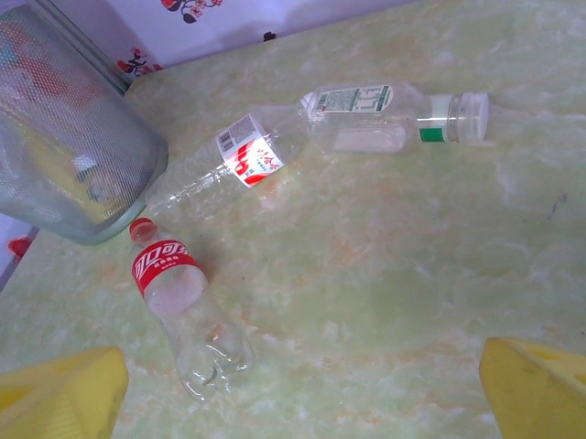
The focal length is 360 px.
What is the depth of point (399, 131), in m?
0.32
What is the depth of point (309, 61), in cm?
49.8
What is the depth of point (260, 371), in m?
0.31
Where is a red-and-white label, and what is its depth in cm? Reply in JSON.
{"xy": [163, 255], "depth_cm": 35.2}
